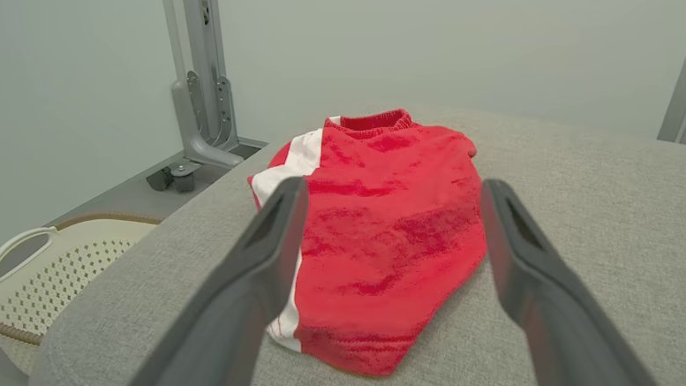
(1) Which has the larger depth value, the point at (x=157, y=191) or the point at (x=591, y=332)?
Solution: The point at (x=157, y=191), by depth.
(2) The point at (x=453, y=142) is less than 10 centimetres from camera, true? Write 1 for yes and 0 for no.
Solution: 0
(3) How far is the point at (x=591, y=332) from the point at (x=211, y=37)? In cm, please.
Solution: Looks like 113.6 centimetres.
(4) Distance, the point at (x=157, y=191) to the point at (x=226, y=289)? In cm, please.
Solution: I'd say 111.1 centimetres.
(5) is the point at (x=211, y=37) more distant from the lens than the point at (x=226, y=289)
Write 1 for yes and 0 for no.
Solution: 1
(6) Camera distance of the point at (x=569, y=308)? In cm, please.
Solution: Somewhere near 7.0 centimetres.
